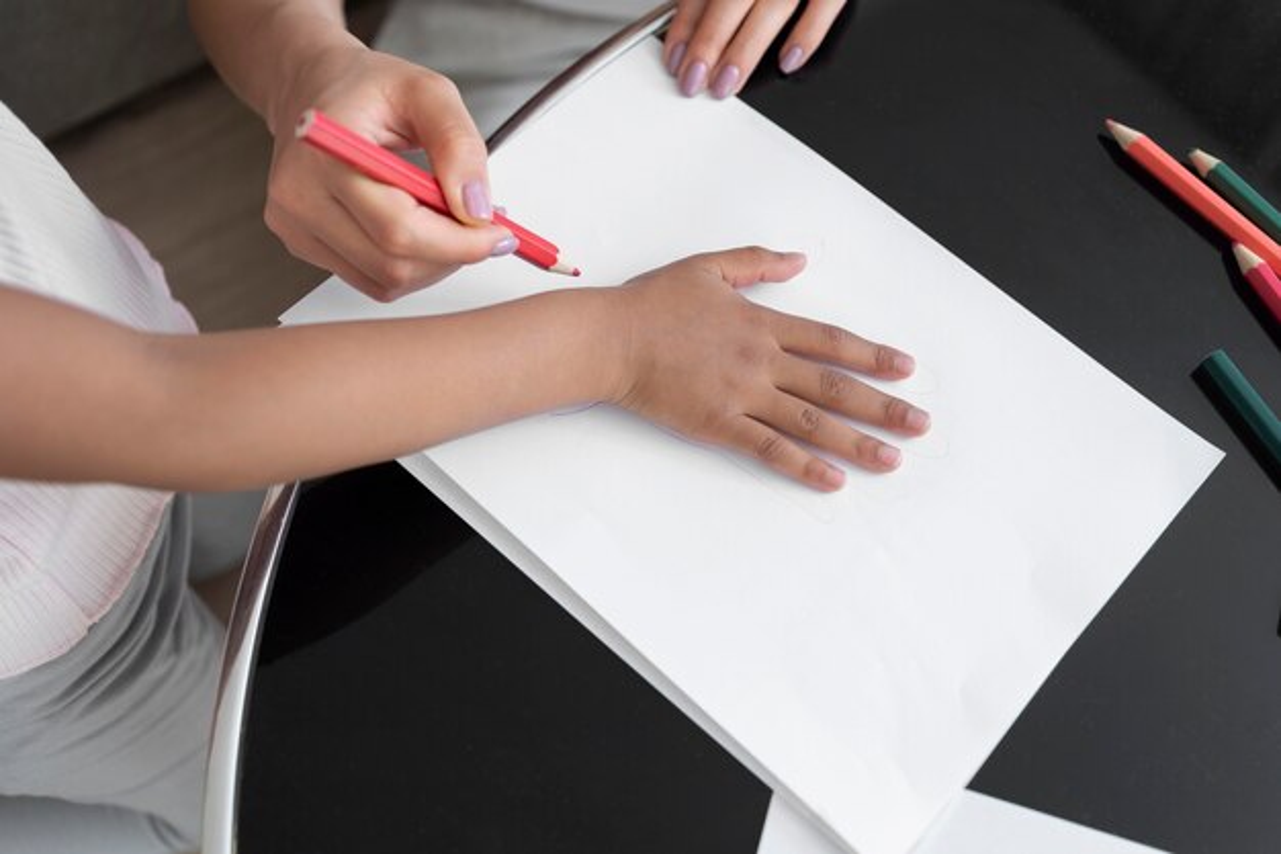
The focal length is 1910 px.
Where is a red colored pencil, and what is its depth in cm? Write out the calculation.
Pixel: (416, 183)
Edges: (299, 119), (580, 273)
Size in pixels = √((580 - 299)² + (273 - 119)²) = 320 px
Real size ≈ 11.8 cm
Distance from the camera = focal length × real size / size in pixels = 1910 × 11.8 / 320 = 70.4 cm
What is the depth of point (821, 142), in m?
0.832
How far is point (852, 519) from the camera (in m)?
0.750
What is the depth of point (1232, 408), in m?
0.786
